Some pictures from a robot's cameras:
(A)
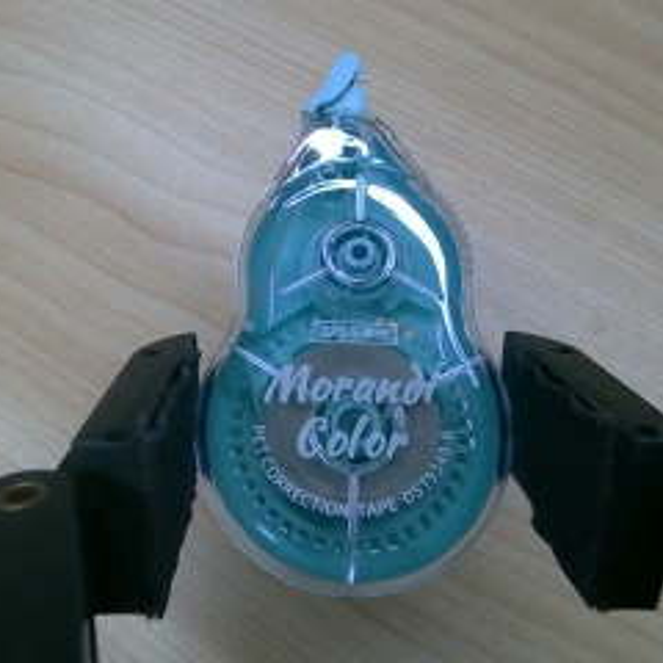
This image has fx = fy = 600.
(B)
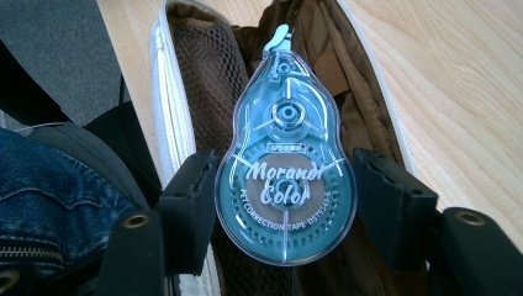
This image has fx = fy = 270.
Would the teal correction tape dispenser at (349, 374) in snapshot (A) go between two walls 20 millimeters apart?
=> No.
